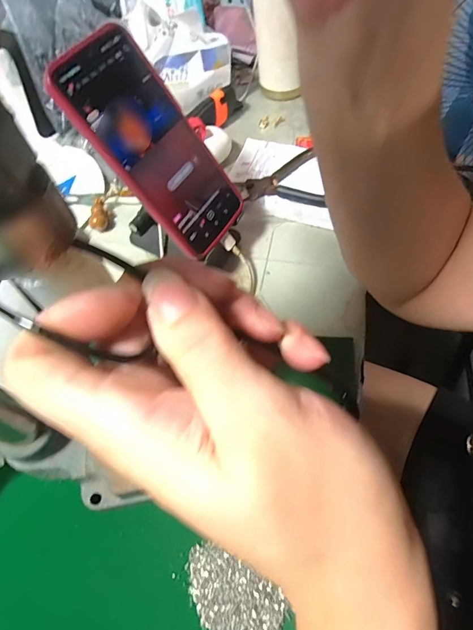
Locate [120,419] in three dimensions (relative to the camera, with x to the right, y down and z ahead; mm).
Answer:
(-31, 28, 97)

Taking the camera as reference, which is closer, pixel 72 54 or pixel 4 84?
pixel 72 54

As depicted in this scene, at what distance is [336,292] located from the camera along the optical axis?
34.6 centimetres

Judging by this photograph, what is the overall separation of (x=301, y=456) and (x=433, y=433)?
1.417ft

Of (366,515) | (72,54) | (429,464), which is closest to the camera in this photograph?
(366,515)

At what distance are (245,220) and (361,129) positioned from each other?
9.38 inches

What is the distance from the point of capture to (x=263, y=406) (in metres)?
0.090

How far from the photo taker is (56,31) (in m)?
0.450

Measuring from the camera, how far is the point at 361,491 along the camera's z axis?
0.292ft

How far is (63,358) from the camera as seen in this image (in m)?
0.104

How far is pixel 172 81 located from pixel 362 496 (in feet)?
1.655

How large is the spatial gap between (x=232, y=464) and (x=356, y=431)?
3.3cm

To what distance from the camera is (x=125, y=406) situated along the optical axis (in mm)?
98

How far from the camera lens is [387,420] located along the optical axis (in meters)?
0.448

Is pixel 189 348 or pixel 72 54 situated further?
pixel 72 54

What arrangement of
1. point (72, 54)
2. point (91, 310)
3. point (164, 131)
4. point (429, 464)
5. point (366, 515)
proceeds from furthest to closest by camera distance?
point (429, 464) > point (164, 131) > point (72, 54) > point (91, 310) > point (366, 515)

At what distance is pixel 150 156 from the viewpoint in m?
0.292

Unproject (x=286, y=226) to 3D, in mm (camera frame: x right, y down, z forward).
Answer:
(52, -94, 390)

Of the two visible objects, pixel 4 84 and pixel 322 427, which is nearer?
pixel 322 427

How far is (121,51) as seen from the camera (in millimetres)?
270

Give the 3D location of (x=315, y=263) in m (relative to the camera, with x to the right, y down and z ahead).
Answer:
(0.078, -0.051, 0.362)

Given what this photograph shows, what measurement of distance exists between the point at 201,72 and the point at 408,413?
49.2 centimetres

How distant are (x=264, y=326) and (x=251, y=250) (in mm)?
262
